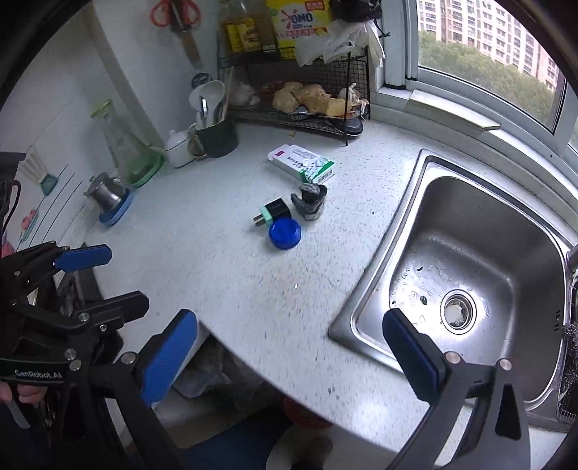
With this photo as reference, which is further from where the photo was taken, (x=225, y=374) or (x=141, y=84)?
(x=225, y=374)

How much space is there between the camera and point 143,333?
0.869 feet

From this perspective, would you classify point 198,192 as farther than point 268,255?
Yes

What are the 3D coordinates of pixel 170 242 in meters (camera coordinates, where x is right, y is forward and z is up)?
(-0.228, 0.358, -0.006)

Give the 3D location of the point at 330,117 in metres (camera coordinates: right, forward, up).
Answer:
(0.077, 0.380, 0.245)

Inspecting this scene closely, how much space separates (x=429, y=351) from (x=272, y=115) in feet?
1.759

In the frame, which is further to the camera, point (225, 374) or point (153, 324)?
point (225, 374)

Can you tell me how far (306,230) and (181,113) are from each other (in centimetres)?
48.4

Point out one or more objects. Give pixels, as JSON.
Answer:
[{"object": "steel sink", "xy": [480, 260]}]

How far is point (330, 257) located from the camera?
28.2cm

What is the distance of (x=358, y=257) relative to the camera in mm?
273

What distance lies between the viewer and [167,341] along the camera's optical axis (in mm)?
75

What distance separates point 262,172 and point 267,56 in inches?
12.00

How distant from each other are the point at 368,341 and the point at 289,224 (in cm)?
18.5

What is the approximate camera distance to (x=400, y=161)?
14.07 inches

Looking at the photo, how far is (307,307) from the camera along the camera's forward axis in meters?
0.251

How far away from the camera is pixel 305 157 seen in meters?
0.365

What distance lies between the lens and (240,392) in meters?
0.678
